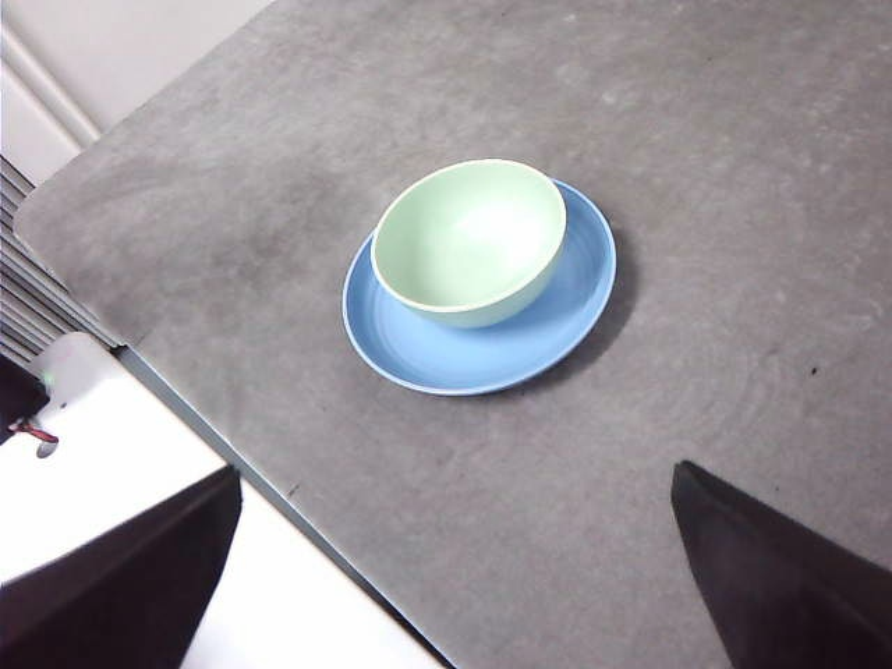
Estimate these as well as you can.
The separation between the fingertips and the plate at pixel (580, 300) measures 13 inches.
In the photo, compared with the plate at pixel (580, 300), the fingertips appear lower.
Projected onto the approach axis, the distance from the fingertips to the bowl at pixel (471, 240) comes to 14 inches.
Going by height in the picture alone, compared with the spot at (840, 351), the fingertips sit lower.
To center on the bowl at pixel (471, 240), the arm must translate right.
